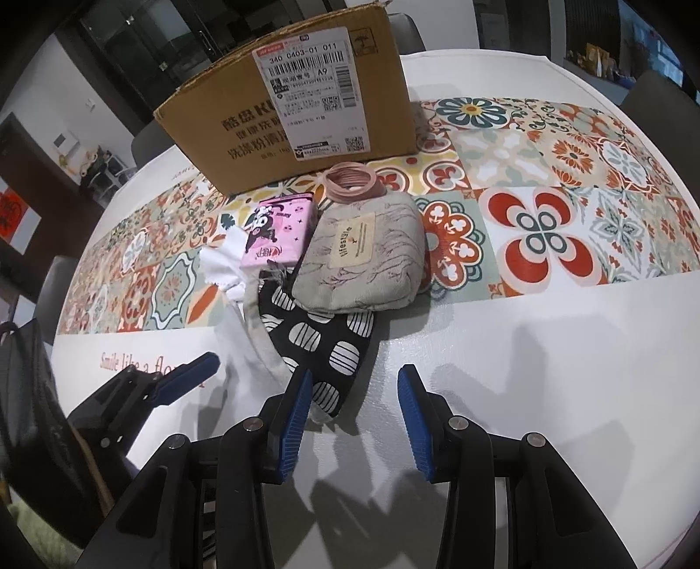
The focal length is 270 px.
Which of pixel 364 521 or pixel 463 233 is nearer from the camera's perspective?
pixel 364 521

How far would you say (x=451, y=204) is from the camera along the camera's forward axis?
0.190 meters

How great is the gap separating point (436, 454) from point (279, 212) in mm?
192

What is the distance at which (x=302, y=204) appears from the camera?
19.9 centimetres

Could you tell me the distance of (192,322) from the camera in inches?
8.65

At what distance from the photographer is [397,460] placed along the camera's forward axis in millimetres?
132

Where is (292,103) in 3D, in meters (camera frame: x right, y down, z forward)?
(-0.051, -0.162, 0.174)

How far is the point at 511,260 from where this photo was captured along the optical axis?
0.159m

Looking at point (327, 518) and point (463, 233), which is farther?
point (463, 233)

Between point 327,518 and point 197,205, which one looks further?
point 197,205

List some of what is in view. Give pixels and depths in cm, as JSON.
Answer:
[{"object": "black-and-white patterned cloth", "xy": [323, 337], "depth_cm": 13.9}, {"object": "pink cartoon-printed tissue pack", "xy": [280, 233], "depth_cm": 18.8}, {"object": "tablecloth", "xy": [502, 358], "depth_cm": 13.7}, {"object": "padded grey fabric pouch", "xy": [367, 258], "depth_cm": 15.2}, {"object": "brown corrugated cardboard box", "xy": [297, 109], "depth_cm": 18.0}]

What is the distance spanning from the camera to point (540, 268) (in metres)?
0.150

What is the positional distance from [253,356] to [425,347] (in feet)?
0.395

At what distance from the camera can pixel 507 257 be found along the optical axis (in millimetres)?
160

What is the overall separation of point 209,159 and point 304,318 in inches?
8.46

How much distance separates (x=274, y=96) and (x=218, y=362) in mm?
212

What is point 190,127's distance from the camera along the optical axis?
0.595 feet

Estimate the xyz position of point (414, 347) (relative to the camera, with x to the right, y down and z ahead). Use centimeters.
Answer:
(3.6, 2.7, 15.6)
